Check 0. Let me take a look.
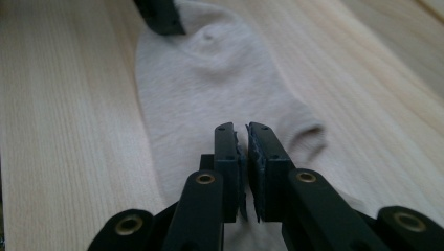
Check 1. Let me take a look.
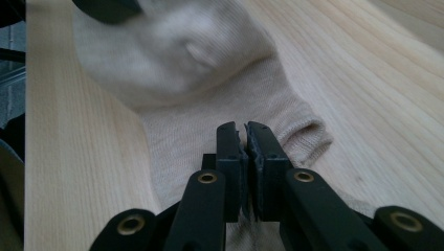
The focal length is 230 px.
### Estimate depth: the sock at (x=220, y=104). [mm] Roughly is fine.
113 millimetres, roughly.

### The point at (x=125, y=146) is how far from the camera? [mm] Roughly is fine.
I'd say 128 millimetres.

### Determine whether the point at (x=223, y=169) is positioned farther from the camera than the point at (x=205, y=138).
nope

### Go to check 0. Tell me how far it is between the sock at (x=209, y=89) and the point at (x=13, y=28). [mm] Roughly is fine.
Approximately 161 millimetres.

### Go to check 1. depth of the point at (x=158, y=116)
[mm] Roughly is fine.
Looks like 118 millimetres.

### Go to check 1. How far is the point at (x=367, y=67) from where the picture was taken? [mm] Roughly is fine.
Approximately 127 millimetres.

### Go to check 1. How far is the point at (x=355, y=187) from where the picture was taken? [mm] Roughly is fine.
About 101 millimetres.

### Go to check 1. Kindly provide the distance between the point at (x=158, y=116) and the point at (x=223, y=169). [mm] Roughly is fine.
About 61 millimetres.

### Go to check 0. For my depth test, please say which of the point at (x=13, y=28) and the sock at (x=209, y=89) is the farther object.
The point at (x=13, y=28) is deeper.

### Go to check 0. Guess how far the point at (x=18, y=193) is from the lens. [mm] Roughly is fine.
It's roughly 122 millimetres from the lens.

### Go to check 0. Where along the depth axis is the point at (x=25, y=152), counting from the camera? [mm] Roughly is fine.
It's roughly 130 millimetres from the lens.

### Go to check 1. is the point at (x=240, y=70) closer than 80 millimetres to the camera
nope

